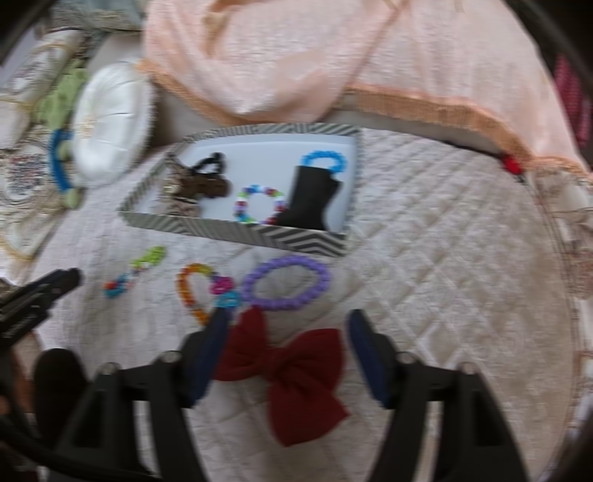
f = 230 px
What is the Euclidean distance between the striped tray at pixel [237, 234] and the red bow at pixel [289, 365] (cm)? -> Just about 13.7 cm.
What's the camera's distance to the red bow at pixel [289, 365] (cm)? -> About 13.6 cm.
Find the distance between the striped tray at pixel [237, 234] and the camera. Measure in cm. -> Looks like 22.3 cm.
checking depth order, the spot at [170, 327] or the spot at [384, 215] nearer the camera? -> The spot at [170, 327] is the nearer one.
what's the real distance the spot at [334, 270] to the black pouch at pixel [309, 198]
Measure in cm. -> Looks like 7.2 cm.
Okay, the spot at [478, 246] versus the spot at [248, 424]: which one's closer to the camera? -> The spot at [248, 424] is nearer.
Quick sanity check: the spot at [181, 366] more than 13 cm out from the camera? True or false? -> False.
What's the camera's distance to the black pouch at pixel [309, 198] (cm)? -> Roughly 21.1 cm.
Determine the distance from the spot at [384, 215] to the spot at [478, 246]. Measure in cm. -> 11.9 cm or so.
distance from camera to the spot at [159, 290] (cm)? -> About 21.6 cm.
